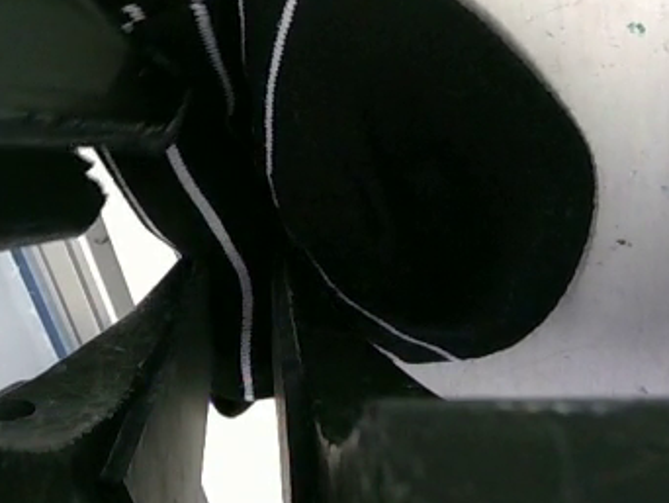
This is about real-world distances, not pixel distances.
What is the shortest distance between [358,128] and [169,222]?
1.64 inches

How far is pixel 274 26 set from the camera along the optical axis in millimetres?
114

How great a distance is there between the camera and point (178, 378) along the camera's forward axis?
9.6 centimetres

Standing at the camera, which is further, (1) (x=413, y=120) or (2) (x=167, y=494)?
(1) (x=413, y=120)

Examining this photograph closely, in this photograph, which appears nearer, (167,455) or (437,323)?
(167,455)

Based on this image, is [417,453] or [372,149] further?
[372,149]

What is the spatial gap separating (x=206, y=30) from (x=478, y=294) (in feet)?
0.194

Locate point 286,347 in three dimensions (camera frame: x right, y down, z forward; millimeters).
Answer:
(-6, 12, 98)

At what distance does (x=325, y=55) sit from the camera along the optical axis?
0.112 meters

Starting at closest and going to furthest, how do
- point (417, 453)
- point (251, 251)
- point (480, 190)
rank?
1. point (417, 453)
2. point (480, 190)
3. point (251, 251)

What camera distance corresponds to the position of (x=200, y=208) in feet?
0.434

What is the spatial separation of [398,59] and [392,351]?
2.17 inches

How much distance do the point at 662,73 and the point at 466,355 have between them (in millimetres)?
58

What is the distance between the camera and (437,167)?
112 millimetres

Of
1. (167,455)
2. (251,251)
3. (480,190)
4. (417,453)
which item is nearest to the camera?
(417,453)

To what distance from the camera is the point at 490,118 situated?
102 millimetres

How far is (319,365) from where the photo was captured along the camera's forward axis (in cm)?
9.0

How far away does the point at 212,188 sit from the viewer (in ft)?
0.433

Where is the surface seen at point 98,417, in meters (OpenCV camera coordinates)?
(-0.022, 0.015, 0.071)

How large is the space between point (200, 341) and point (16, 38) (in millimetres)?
52

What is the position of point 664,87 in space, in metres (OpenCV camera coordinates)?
(0.036, -0.018, 0.087)

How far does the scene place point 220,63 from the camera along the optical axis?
0.407ft

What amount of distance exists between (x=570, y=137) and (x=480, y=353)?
4.3cm
